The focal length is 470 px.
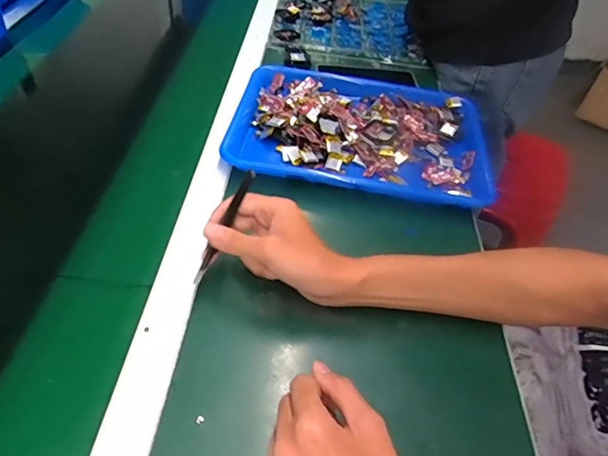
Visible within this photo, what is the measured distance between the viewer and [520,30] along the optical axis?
0.801m

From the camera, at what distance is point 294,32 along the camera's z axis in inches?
33.49

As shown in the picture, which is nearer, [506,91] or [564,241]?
[506,91]

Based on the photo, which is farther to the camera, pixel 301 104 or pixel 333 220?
pixel 301 104

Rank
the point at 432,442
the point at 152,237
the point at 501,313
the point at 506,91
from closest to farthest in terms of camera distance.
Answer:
the point at 432,442 < the point at 501,313 < the point at 152,237 < the point at 506,91

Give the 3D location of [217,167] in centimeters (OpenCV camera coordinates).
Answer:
(-10.8, -7.5, 58.1)

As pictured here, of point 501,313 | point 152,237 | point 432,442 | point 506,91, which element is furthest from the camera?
point 506,91

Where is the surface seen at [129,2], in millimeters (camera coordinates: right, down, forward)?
(-523, -676, 1402)

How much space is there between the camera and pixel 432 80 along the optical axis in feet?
2.602

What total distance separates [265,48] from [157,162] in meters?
0.328

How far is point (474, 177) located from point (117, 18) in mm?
1225

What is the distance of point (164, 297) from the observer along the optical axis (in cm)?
43.6

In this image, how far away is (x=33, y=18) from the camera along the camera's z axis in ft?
2.931

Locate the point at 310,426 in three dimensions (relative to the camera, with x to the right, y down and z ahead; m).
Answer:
(0.004, 0.127, 0.302)

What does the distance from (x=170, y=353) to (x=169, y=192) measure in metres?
0.218

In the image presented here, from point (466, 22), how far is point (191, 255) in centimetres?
65.3

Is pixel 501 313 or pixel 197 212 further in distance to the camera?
pixel 197 212

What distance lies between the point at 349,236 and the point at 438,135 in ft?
0.704

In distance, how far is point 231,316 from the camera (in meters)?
0.437

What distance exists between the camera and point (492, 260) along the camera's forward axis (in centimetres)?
43.6

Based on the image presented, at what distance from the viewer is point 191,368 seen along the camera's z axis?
0.399 metres

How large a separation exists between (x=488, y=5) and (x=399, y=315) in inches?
22.29

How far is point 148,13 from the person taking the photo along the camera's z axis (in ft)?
4.926
